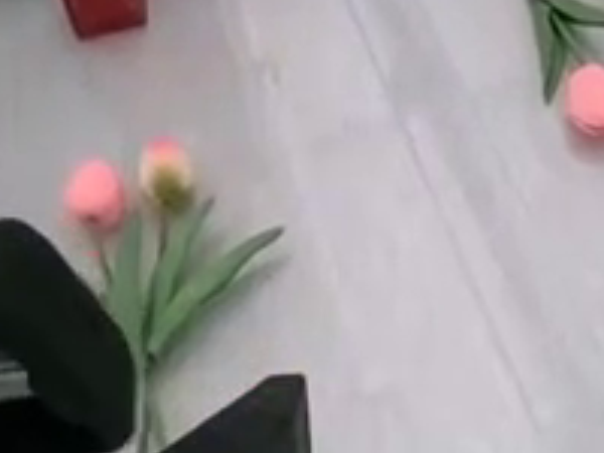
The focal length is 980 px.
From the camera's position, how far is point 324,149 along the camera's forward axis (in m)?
0.62

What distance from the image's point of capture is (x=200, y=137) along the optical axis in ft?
2.11

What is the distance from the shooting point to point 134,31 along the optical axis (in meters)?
0.73

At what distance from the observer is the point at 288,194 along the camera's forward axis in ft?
1.96

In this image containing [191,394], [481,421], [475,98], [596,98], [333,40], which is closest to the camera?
[481,421]

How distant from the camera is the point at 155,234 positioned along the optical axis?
58.3 centimetres

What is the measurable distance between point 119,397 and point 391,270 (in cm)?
36.1

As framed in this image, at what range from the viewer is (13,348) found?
0.17 metres

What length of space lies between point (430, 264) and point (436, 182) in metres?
0.06

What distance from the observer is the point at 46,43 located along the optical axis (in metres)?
0.74

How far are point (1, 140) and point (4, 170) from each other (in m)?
0.03

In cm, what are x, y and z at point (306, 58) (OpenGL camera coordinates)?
(0.5, 11.4, -67.5)

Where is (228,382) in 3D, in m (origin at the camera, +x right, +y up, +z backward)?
(-0.038, -0.083, -0.520)

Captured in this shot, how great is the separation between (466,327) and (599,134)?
0.522 ft

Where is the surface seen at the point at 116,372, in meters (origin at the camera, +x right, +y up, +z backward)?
(-0.036, -0.029, -0.195)

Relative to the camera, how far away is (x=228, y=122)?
0.65 m

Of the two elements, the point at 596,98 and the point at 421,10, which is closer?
the point at 596,98

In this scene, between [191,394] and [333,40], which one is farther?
[333,40]

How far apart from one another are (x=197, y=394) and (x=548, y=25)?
0.33 metres

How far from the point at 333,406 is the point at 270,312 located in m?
0.07

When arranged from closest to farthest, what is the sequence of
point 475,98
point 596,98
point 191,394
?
point 191,394 → point 596,98 → point 475,98

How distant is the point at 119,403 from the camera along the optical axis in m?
0.20
